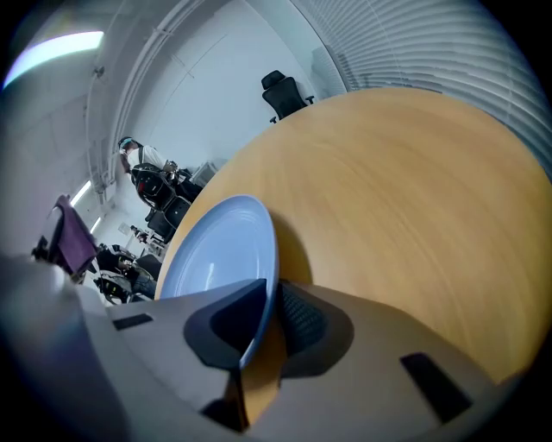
what depth is the point at (231, 135) at
Answer:
Maybe 2.18 m.
Let me check the distance from the point at (231, 135) to the point at (268, 161).
Answer:
2.47 m
Kindly provide the distance between the point at (242, 117) and the point at (205, 152).
Answer:
I'd say 1.11 m.
Given the point at (268, 161) and the point at (198, 129), return the one closer to the camera.
Answer:
The point at (268, 161) is in front.
